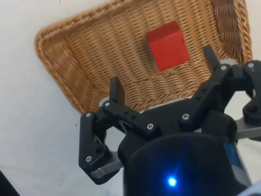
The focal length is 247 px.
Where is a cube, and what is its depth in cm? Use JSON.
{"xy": [168, 45], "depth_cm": 35.7}
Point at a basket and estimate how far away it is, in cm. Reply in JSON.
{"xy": [61, 53], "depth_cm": 40.5}
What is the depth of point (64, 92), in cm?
41.1
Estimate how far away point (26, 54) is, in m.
0.438
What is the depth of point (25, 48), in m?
0.431
